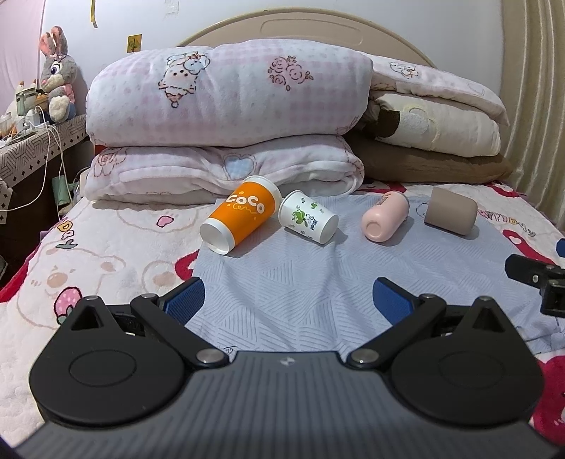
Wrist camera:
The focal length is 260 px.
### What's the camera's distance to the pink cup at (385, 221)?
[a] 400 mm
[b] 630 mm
[a]

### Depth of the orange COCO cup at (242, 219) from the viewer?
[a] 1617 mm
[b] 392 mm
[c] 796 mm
[b]

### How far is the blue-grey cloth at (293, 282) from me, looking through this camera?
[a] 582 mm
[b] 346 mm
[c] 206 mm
[b]

